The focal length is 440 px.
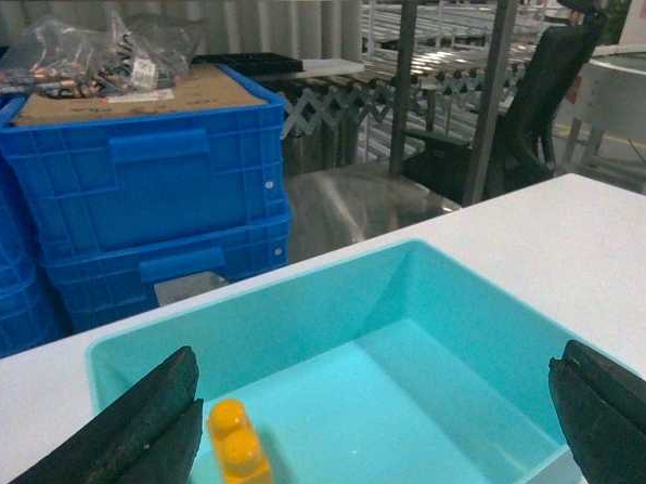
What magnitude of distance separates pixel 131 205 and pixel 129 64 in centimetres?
27.3

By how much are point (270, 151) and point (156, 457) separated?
0.522 metres

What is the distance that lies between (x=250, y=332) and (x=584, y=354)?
0.330 meters

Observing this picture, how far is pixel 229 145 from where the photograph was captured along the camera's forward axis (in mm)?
550

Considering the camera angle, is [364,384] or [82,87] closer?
[364,384]

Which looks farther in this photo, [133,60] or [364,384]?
[133,60]

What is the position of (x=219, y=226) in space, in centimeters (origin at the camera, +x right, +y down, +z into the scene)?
(-13.8, -2.0, 59.6)

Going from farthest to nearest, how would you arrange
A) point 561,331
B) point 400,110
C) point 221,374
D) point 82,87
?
point 400,110 → point 82,87 → point 221,374 → point 561,331

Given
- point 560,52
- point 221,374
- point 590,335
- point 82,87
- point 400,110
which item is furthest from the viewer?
point 400,110

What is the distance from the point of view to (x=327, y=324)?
1.429ft

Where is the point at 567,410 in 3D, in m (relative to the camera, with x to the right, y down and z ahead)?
(0.054, 0.038, 0.094)

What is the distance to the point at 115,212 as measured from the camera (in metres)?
0.531

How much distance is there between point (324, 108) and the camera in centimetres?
162.4

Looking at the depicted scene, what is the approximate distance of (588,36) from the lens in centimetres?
126.5

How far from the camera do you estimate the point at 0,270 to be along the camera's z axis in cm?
47.1

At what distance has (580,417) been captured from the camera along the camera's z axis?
0.088 metres

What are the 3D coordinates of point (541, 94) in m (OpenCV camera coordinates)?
(0.665, -0.450, 1.312)

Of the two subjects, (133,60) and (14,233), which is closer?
(14,233)

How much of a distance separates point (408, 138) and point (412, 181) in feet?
0.603

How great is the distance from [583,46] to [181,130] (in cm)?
131.6

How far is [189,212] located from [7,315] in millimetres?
225

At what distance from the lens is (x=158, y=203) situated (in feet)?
1.796

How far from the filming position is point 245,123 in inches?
21.55
